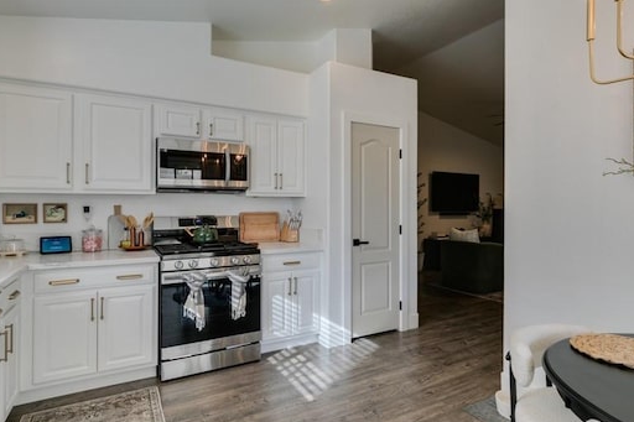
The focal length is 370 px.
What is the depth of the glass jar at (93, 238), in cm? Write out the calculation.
Edges: (91, 227), (91, 252)
Physical span: about 21.3 cm
Span in the image = 252 - 227 = 25 px
Depth = focal length * physical span / span in the image = 370 * 21.3 / 25 = 315.2 cm
